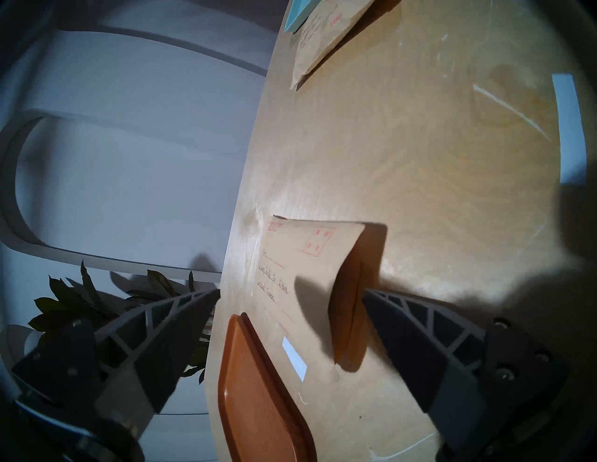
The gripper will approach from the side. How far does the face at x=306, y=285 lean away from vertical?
87 deg
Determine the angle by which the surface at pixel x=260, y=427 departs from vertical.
90 deg
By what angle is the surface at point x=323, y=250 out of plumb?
67 deg
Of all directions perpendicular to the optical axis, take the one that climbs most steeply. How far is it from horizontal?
63 deg
